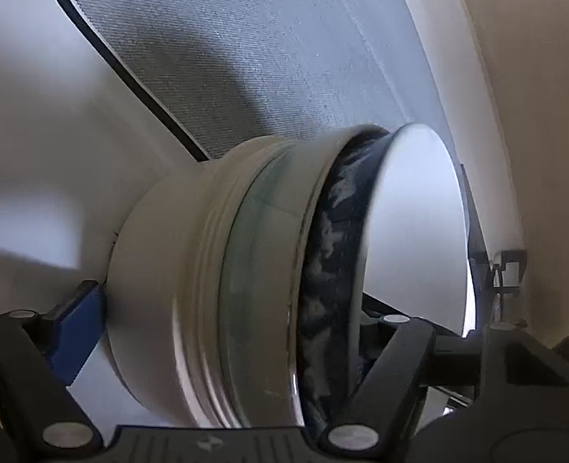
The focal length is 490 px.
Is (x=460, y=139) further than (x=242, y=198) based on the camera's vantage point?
Yes

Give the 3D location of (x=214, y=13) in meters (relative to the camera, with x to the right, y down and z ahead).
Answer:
(-0.030, -0.097, 0.200)

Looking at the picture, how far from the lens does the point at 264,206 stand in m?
0.13

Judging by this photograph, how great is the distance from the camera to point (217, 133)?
0.20m

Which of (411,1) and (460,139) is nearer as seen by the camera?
(411,1)

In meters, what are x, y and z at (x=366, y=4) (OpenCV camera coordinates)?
(0.071, -0.181, 0.358)

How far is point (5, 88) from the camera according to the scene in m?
0.12

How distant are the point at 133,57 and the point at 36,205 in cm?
6.7

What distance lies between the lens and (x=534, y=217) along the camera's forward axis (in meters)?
0.84

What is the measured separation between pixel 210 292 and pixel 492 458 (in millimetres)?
85

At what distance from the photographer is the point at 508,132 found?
696mm

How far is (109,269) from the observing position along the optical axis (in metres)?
0.15

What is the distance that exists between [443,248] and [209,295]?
11.4 cm

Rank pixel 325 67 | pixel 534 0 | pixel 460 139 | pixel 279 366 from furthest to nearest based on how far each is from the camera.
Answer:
1. pixel 460 139
2. pixel 534 0
3. pixel 325 67
4. pixel 279 366

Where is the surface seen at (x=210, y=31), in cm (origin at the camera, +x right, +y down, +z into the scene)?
(-3.1, -8.7, 19.7)

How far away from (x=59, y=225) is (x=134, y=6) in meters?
0.09

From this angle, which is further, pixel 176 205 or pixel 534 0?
pixel 534 0

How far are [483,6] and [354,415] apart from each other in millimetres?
609

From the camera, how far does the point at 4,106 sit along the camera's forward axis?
11.9cm

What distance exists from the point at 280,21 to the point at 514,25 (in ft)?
1.48

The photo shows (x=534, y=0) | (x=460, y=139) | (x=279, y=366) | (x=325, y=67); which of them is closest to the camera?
(x=279, y=366)

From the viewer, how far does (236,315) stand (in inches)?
4.80

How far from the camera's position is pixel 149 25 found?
0.17 m
